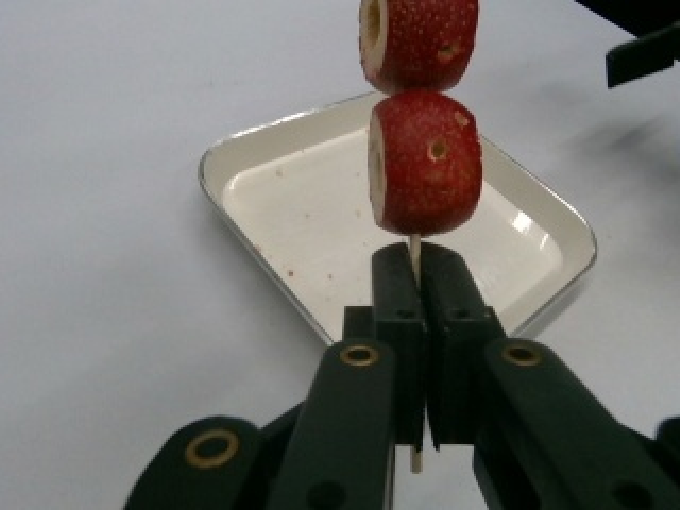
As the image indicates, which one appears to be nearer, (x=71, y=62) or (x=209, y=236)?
(x=209, y=236)

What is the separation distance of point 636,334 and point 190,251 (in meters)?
0.206

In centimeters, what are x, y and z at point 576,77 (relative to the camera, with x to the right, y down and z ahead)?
(19.5, -14.6, 36.6)

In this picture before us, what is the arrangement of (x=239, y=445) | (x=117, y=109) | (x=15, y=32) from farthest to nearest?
1. (x=15, y=32)
2. (x=117, y=109)
3. (x=239, y=445)

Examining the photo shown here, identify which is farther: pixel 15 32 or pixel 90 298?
pixel 15 32

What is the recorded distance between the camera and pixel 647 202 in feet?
0.900

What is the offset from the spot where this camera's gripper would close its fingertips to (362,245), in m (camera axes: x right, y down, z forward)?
(-0.006, -0.012, 0.099)

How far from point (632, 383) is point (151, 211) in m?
0.223

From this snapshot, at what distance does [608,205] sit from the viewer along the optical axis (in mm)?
267

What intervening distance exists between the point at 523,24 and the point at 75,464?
1.514 ft

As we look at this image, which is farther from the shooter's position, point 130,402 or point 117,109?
point 117,109

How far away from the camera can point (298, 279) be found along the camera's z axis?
0.195 m

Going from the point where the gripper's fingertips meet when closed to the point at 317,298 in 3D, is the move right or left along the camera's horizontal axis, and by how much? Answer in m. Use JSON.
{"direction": "left", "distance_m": 0.025}

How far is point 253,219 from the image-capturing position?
0.693 feet

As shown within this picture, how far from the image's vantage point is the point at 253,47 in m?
0.307

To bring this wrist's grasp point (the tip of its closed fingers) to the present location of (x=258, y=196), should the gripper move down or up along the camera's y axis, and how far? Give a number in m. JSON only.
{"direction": "up", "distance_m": 0.035}

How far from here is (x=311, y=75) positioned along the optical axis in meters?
0.298

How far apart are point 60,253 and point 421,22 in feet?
0.547

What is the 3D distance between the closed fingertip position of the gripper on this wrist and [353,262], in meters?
0.092

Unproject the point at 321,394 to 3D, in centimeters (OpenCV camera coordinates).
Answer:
(-0.2, 1.9, 6.3)

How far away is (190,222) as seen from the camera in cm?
20.8

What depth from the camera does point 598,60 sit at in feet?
1.294

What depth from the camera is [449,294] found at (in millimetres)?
83

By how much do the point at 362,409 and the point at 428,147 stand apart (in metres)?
0.050

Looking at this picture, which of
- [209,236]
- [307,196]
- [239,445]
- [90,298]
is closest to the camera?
[239,445]

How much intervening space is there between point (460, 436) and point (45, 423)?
0.443 feet

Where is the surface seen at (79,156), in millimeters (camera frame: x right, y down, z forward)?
(-121, -46, 222)
